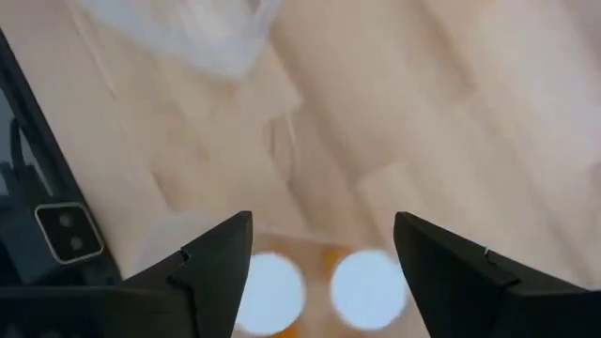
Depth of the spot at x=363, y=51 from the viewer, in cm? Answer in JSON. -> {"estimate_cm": 26.6}
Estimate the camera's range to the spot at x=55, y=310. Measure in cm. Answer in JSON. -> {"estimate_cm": 3.4}
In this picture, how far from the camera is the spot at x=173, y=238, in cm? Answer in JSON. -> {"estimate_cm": 25.3}
